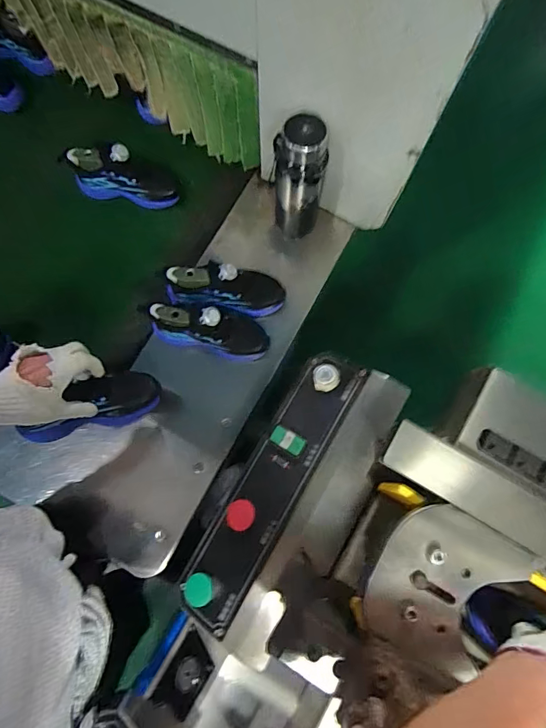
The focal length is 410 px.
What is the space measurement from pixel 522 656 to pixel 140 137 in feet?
3.47

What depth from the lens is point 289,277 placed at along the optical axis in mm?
951

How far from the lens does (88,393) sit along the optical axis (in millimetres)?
597

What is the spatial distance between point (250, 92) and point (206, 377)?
49.8 centimetres

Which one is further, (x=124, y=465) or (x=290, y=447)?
(x=124, y=465)

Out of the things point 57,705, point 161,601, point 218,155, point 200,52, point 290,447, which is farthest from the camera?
point 161,601

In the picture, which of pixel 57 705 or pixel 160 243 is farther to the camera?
pixel 160 243

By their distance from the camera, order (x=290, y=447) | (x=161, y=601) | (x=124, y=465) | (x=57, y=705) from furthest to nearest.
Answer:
(x=161, y=601) → (x=124, y=465) → (x=290, y=447) → (x=57, y=705)

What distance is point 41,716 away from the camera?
380mm

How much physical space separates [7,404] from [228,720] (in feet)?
1.92

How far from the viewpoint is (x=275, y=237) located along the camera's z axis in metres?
0.87

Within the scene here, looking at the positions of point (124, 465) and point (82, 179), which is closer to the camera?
point (82, 179)

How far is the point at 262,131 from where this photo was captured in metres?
0.74

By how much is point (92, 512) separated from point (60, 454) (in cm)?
12.7

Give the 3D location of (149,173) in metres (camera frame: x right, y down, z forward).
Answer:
(-0.267, -0.413, 0.892)

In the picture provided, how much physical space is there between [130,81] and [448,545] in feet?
3.10

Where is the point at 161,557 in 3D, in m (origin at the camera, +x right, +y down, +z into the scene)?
(-0.190, 0.332, 0.703)

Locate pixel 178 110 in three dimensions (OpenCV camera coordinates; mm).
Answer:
(-181, -490, 793)

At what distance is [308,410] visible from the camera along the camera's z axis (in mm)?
613

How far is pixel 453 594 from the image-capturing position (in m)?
0.45

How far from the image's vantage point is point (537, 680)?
0.37 metres

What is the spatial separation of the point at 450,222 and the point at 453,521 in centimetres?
162.0

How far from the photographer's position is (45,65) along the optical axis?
879 millimetres
